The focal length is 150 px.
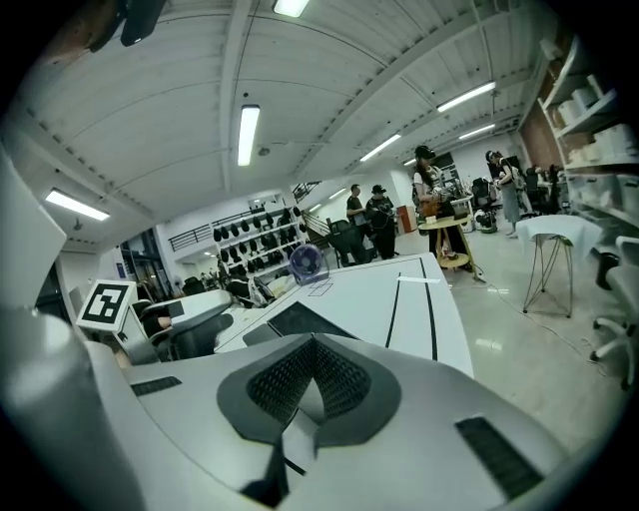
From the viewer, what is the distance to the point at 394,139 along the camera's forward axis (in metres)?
2.565

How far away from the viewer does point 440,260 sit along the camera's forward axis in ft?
4.666

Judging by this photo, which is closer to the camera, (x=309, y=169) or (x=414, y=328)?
(x=414, y=328)

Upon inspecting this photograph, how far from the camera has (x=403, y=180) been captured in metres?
4.442

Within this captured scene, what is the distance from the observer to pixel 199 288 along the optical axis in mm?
2522

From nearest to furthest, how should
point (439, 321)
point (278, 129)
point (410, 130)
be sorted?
point (439, 321), point (278, 129), point (410, 130)

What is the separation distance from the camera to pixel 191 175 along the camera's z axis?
2063 millimetres

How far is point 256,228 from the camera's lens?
9.857 feet

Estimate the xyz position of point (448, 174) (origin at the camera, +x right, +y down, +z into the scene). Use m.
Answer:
(5.007, -3.216, 4.248)

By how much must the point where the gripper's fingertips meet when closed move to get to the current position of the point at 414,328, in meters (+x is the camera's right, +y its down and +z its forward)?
(0.176, 0.069, 0.116)

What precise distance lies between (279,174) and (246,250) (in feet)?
7.132

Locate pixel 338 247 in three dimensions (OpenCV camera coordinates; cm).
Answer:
(30.6, -16.1, 212.9)

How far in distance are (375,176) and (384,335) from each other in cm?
541.5

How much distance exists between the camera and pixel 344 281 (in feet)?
1.846

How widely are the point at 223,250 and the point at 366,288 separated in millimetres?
2950

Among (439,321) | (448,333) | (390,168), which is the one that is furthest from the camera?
(390,168)

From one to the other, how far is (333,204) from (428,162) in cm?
393.1

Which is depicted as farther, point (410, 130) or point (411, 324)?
point (410, 130)

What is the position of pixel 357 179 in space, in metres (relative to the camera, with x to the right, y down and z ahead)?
(1.407, -2.754, 4.809)

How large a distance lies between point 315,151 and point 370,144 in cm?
167.6

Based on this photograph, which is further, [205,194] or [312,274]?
[205,194]

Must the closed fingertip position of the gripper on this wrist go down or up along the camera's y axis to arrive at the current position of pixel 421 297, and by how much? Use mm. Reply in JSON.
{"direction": "down", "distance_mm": 35}

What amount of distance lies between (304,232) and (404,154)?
15.080 feet

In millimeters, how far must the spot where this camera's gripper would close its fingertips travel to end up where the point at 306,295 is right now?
473

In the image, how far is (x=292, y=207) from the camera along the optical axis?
3352 millimetres

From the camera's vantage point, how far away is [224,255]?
264.6 centimetres

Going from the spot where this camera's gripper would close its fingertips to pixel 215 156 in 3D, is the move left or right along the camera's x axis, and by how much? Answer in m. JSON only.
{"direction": "left", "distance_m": 1.696}
